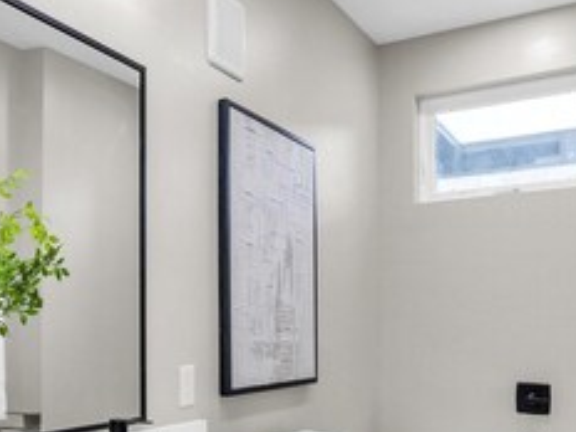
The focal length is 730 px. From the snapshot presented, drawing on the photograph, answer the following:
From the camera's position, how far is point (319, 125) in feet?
10.8

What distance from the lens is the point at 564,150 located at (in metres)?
3.72

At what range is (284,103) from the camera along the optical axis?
9.80 ft

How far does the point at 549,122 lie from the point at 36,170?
2.81 metres

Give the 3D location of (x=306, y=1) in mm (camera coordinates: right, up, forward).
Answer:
(57, 883, 3272)

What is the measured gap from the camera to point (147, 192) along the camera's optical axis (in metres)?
2.07

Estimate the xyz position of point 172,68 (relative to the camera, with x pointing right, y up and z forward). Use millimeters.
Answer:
(-361, 435, 2272)

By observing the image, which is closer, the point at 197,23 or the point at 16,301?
the point at 16,301

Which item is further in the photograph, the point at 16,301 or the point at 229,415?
the point at 229,415

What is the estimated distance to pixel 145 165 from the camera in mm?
2071

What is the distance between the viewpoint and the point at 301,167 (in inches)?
119

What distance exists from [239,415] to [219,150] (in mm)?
903

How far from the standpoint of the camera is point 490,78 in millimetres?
3817

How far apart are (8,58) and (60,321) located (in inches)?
24.1

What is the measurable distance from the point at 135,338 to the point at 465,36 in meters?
2.62

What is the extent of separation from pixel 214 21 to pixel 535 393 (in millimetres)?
2260

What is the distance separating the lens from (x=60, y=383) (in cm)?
167

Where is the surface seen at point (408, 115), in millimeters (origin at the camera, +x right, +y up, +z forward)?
(599, 493, 3978)

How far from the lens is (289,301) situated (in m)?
2.80

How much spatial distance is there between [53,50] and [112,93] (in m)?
0.22
